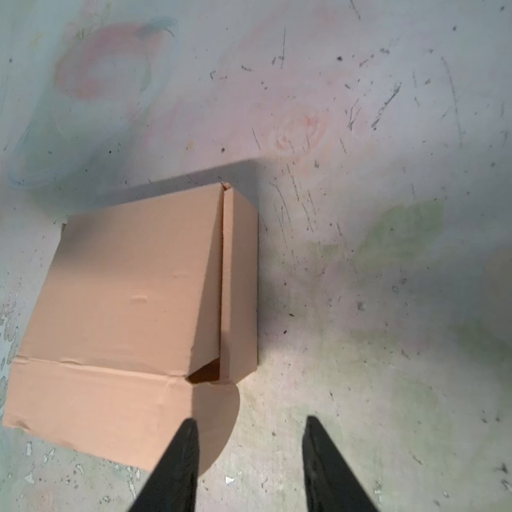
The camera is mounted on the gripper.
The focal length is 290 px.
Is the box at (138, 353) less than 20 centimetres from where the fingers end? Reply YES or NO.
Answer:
YES
